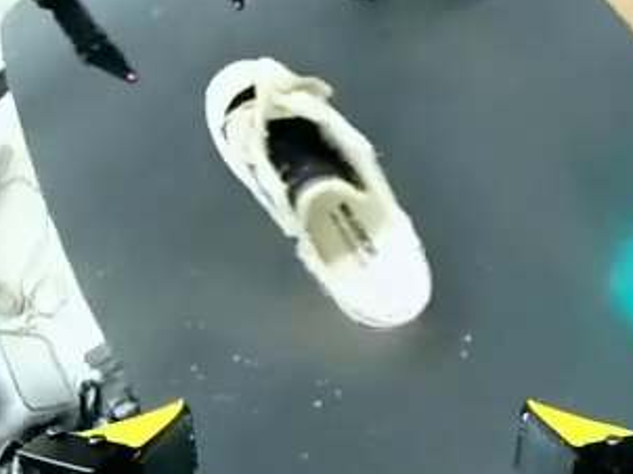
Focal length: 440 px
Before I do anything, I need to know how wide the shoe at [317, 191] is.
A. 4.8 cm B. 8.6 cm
B
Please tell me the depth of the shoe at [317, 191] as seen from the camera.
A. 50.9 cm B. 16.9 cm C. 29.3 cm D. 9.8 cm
C
